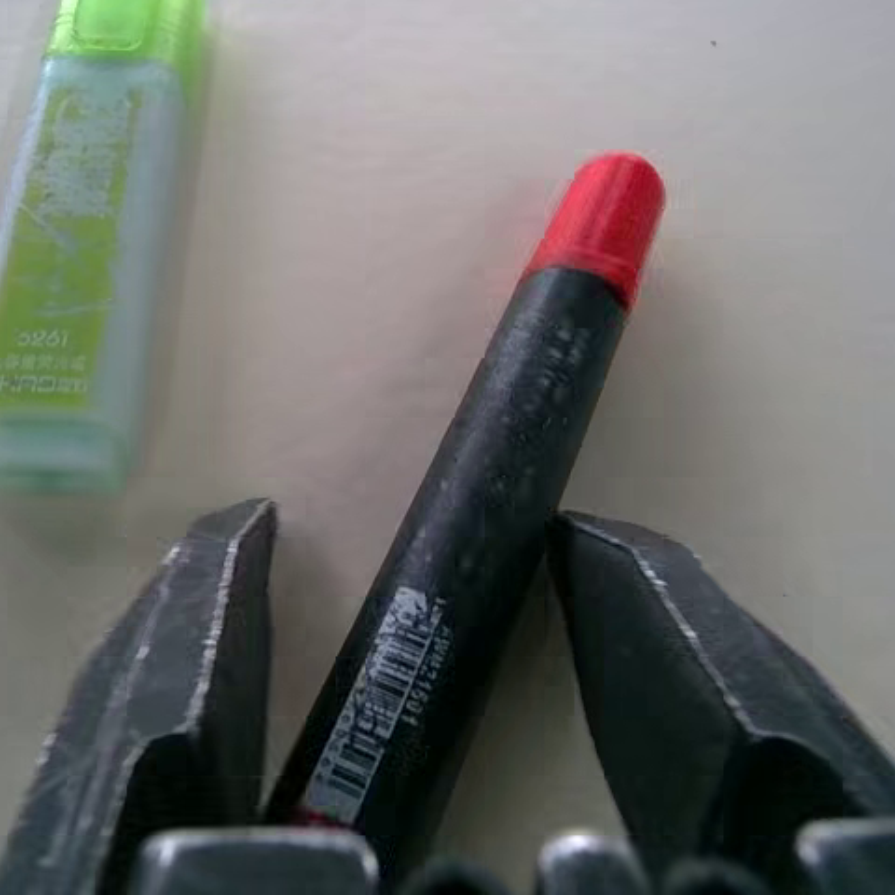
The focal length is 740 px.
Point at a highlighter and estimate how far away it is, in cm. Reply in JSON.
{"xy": [77, 280], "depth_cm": 10.7}
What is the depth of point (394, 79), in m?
0.144
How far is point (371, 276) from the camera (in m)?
0.124
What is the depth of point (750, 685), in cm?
6.1
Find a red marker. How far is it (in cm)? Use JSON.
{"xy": [515, 448], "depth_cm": 9.3}
